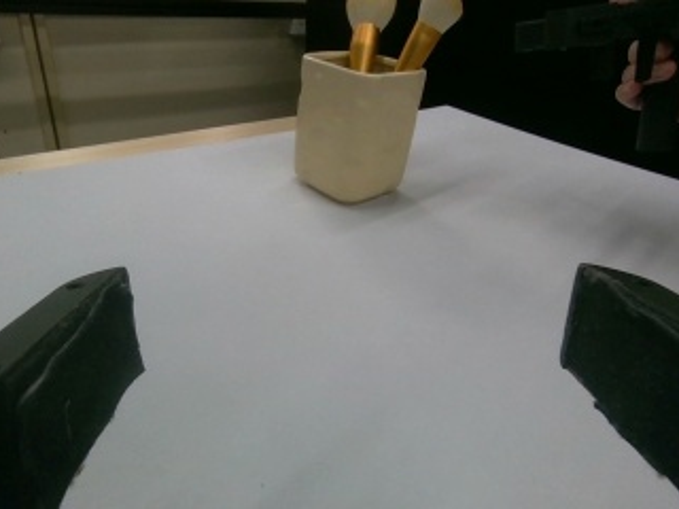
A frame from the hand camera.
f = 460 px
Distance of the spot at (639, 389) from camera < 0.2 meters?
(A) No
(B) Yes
(B) Yes
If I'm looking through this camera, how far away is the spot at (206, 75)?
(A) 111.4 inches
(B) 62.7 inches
(B) 62.7 inches
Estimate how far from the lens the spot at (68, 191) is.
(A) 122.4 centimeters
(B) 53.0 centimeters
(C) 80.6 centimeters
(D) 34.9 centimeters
(D) 34.9 centimeters
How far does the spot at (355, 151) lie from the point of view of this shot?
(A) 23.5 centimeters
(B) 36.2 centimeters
(B) 36.2 centimeters
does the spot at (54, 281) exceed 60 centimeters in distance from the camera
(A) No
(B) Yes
(A) No
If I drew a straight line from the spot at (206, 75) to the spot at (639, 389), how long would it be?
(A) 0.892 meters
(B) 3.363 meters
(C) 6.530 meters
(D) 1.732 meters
(D) 1.732 meters
